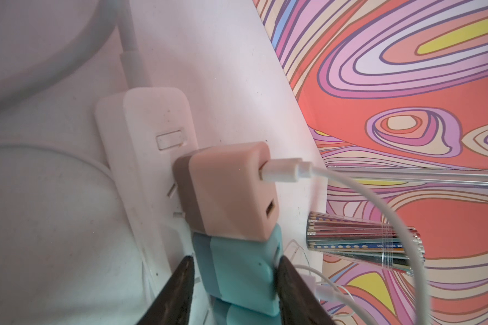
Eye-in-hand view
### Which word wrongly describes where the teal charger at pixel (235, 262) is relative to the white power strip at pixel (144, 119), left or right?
left

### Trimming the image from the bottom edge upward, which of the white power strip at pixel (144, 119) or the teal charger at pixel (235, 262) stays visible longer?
the white power strip

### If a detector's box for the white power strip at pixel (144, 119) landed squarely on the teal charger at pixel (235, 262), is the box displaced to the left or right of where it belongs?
right

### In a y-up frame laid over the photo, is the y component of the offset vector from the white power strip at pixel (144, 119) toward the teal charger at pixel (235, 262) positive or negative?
negative

